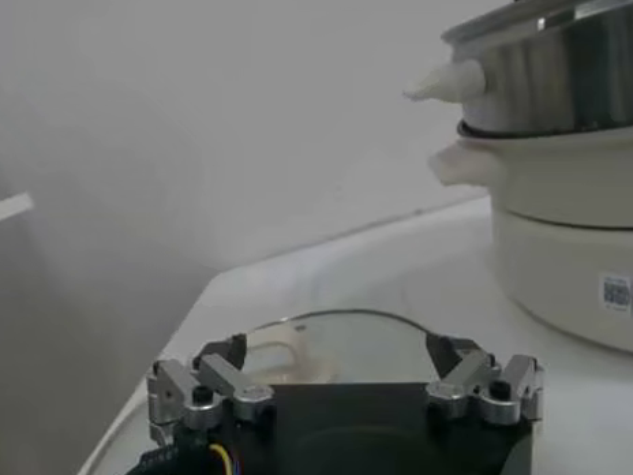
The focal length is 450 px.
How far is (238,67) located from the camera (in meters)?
0.62

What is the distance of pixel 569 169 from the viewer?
0.825 ft

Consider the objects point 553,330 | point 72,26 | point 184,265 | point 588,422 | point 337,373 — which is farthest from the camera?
point 184,265

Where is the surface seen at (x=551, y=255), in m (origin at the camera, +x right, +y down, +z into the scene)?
(0.149, 0.012, 0.285)

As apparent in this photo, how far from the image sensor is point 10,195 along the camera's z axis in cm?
69.4

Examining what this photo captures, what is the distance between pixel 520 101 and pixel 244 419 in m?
0.23

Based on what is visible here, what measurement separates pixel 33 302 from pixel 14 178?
0.707ft

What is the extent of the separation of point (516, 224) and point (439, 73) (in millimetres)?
114

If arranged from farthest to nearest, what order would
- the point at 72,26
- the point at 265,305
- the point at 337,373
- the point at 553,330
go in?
the point at 72,26 > the point at 265,305 > the point at 337,373 > the point at 553,330

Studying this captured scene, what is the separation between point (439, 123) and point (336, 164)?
0.15 meters

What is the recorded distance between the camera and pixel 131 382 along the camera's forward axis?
804 mm

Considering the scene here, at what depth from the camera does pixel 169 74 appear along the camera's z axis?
24.55 inches

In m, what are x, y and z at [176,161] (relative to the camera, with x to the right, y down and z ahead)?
(-0.208, -0.112, 0.665)

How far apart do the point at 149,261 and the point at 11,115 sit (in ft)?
0.95

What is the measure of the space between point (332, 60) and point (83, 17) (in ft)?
1.12

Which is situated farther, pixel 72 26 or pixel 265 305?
pixel 72 26

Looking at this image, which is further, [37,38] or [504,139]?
[37,38]

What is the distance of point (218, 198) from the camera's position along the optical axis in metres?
0.68

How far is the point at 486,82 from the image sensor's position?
0.28m

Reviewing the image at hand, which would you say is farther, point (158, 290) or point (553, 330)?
point (158, 290)

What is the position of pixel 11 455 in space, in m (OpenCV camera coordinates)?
(-0.608, 0.433, 0.878)

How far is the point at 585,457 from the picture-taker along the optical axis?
0.23 m

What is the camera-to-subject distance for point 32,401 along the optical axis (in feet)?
2.72
